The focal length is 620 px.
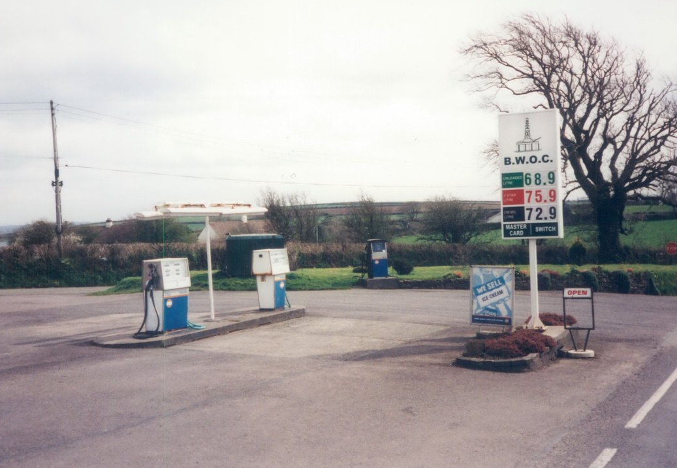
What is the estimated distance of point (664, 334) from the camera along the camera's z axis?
14080mm

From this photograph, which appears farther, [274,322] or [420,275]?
[420,275]

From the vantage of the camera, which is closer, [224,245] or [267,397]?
[267,397]

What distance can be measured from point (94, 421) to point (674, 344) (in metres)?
11.2

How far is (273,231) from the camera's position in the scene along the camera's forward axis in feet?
126

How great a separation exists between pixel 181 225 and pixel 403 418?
18.3 meters

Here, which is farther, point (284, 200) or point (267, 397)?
point (284, 200)

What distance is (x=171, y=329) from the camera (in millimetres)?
12610

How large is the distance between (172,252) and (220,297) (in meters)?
4.01

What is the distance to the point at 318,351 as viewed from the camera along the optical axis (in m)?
11.5

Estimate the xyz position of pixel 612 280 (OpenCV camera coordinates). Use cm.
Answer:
(1035, 175, 2328)

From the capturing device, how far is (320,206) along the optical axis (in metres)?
42.0

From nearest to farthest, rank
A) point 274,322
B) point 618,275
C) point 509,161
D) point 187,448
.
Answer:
point 187,448 < point 509,161 < point 274,322 < point 618,275

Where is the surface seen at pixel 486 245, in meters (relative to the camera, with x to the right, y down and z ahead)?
(8.20, 0.62, 34.33)

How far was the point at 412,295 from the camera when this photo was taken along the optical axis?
71.9ft

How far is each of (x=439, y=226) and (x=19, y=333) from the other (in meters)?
29.9

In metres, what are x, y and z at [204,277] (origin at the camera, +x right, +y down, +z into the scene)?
(-5.57, 1.79, 25.73)

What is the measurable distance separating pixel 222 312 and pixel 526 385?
9.33 meters

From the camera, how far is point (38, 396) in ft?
27.3

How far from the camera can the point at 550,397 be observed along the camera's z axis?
8.34 m

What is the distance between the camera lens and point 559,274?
2387 centimetres

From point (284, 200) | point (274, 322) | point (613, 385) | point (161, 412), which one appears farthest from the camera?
point (284, 200)

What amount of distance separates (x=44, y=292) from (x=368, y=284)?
1168 centimetres
